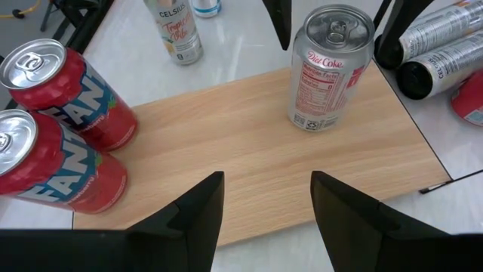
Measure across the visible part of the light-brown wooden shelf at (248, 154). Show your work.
Real span ~ 18.8 cm
Edges: (230, 82), (269, 232)
Span in pixels = sqrt((269 - 230)**2 + (232 - 82)**2) = 155 px
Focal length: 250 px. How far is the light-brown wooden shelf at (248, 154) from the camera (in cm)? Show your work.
Distance = focal length * real span / span in pixels = 250 * 18.8 / 155 = 30.3 cm
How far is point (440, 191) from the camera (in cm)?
28.9
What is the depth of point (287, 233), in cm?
28.2
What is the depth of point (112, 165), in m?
0.250
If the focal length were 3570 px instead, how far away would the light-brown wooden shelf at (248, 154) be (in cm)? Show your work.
Distance = focal length * real span / span in pixels = 3570 * 18.8 / 155 = 433.0 cm
